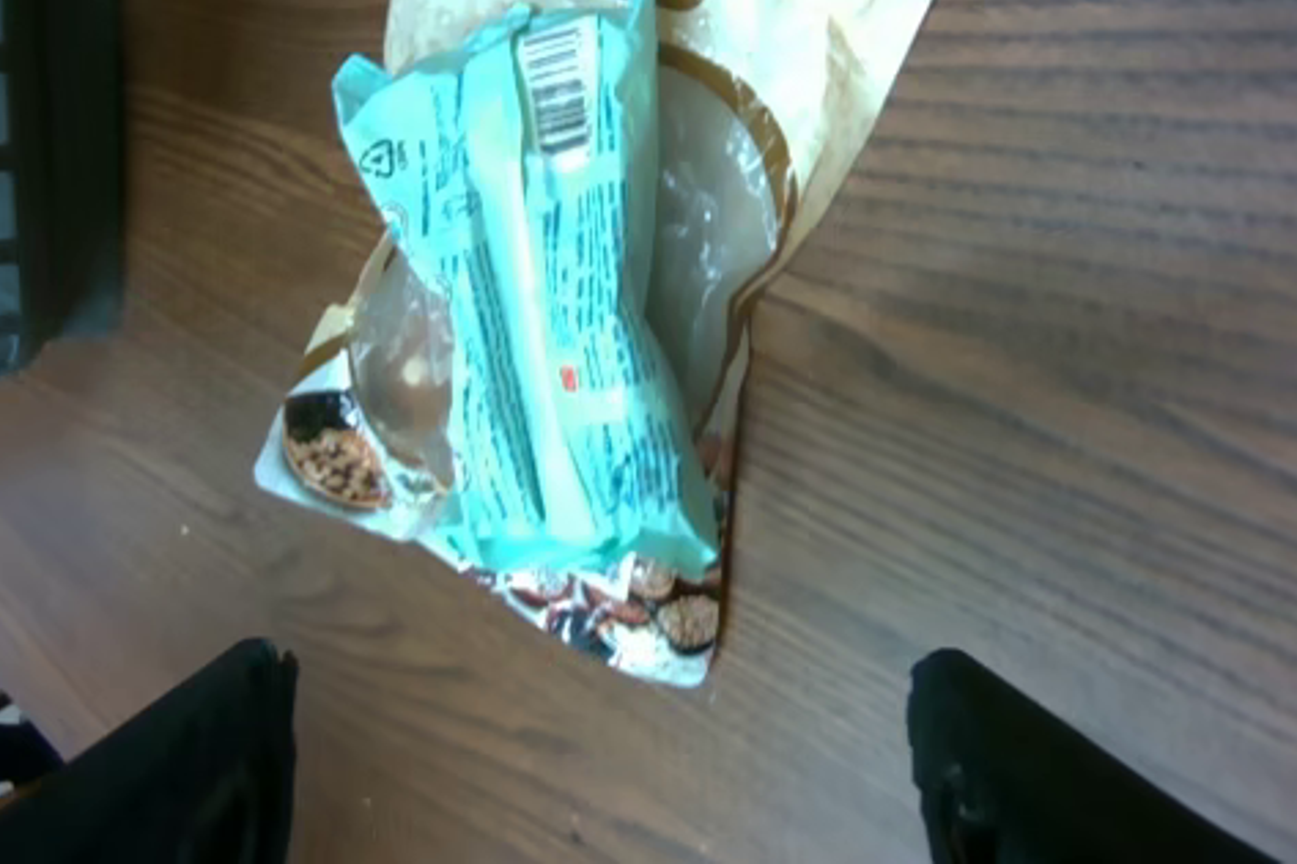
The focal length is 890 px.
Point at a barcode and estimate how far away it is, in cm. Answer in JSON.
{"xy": [558, 56], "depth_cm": 17.9}
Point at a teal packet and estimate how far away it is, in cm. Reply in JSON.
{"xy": [503, 141], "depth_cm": 18.0}
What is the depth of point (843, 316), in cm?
20.4
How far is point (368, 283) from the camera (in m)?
0.255
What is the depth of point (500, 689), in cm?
29.7
